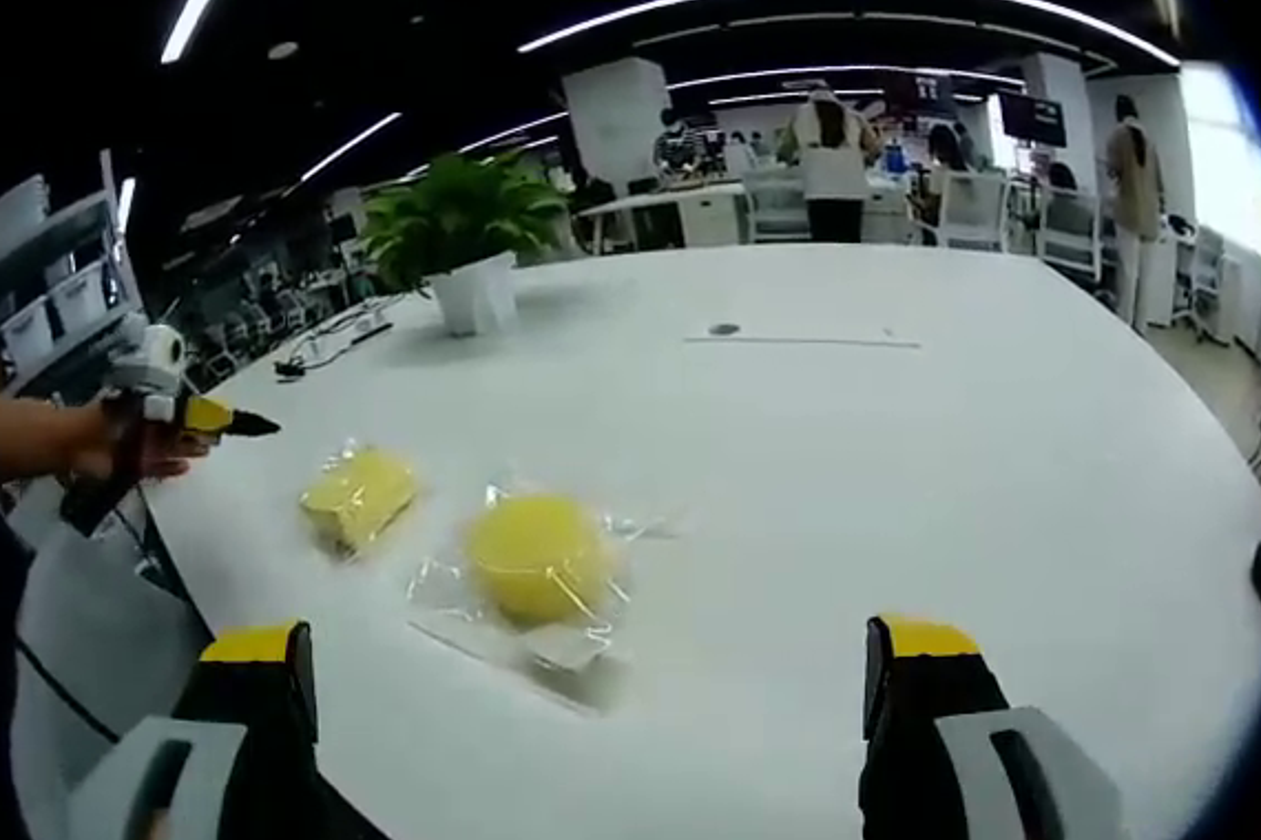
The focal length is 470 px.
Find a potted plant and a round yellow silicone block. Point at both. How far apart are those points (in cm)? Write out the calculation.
Potted plant: at (450, 231), depth ≈ 68.5 cm
Round yellow silicone block: at (538, 558), depth ≈ 24.6 cm
Gap in the image plane ≈ 43.4 cm
Depth gap = 68.5 - 24.6 = 43.9 cm
Distance = √(gap in the image plane² + depth gap²) = √(43.4² + 43.9²) = 61.7 cm
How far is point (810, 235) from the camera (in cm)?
262.5
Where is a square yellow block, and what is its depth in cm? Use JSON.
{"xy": [352, 502], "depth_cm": 33.6}
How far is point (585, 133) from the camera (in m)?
4.789
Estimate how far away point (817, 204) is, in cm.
218.5
